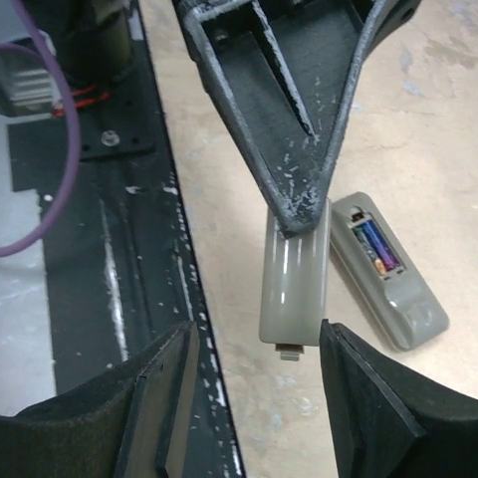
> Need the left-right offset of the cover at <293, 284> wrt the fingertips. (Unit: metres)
right: 0.012m
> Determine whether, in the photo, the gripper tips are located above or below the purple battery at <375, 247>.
below
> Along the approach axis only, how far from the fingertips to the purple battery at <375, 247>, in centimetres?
about 15.4cm
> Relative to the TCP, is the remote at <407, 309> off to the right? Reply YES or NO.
YES
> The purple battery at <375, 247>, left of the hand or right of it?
right
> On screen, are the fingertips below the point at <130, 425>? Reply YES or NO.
NO
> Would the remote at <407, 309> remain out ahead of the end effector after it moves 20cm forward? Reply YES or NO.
NO
